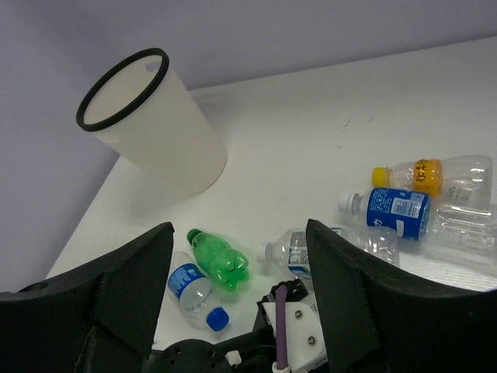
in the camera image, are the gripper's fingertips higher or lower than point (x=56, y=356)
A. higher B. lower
A
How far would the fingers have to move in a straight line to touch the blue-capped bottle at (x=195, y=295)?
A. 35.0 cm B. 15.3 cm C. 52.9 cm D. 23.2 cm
A
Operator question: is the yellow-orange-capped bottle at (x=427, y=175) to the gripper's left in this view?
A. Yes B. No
B
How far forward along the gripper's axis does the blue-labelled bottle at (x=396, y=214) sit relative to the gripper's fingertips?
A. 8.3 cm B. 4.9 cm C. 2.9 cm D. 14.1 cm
D
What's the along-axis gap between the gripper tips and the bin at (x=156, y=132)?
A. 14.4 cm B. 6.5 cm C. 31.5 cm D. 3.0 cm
C
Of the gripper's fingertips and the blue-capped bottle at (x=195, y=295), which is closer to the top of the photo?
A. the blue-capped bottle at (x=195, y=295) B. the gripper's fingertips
B
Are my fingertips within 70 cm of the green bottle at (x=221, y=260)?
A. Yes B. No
A
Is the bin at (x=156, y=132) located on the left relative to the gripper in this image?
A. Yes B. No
A
